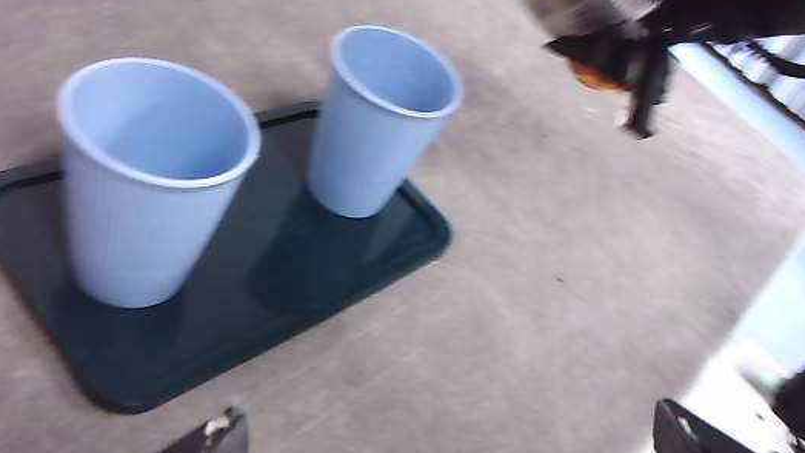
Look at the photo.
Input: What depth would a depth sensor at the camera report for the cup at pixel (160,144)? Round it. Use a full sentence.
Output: The cup at pixel (160,144) is at a depth of 0.36 m.
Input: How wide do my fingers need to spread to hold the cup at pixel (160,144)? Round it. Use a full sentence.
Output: Side to side, the width of the cup at pixel (160,144) is about 0.08 m.
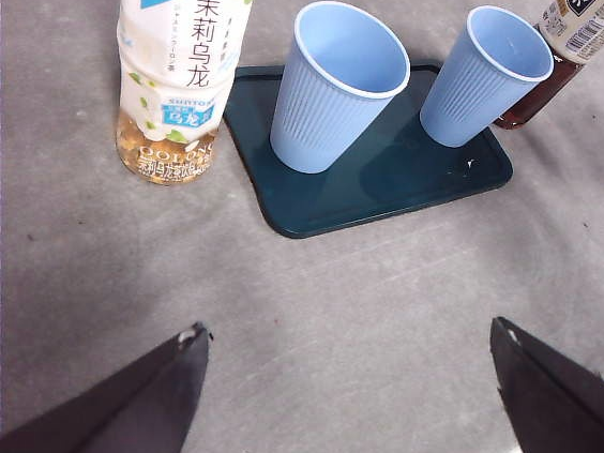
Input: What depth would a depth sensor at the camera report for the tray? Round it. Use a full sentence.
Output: The tray is at a depth of 0.43 m.
